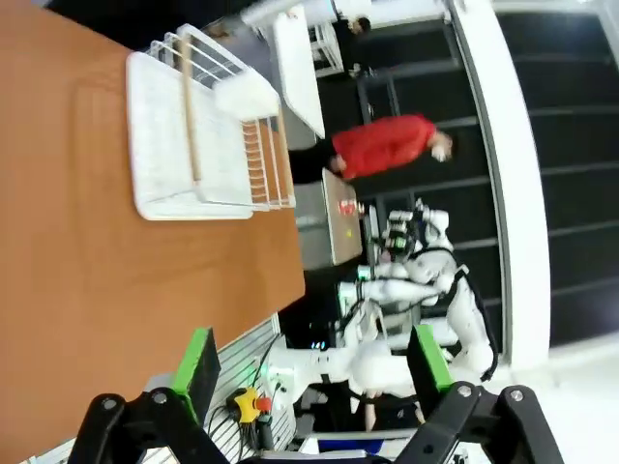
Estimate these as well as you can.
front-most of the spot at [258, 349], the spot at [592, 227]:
the spot at [258, 349]
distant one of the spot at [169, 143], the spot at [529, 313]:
the spot at [529, 313]
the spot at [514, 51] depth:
12.6 feet
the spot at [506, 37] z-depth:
12.6 feet
